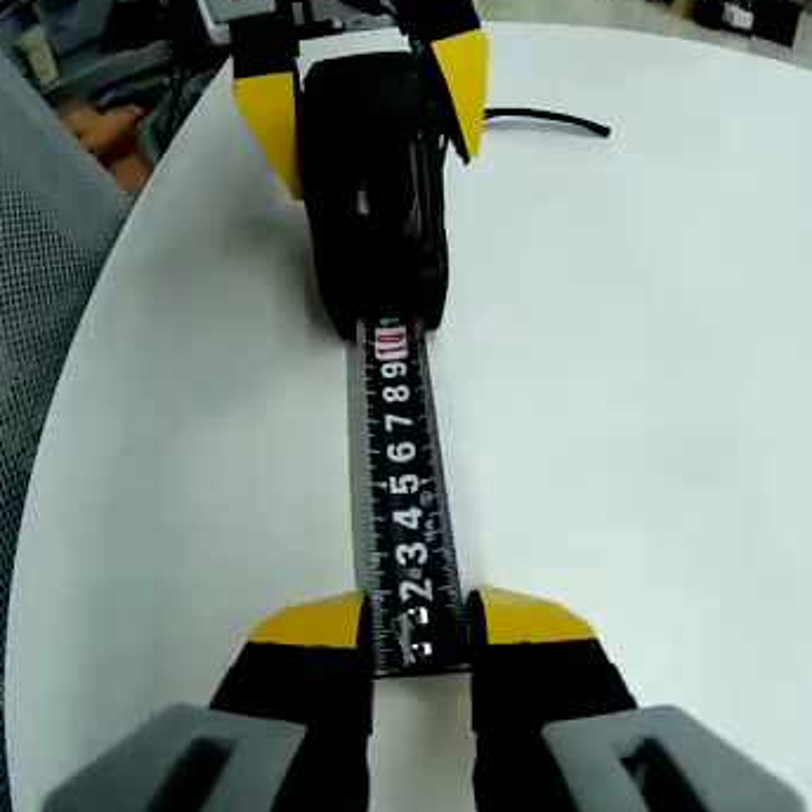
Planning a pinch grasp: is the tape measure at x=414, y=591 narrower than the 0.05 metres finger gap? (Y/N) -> Y
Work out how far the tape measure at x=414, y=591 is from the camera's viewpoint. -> 11.3 centimetres.
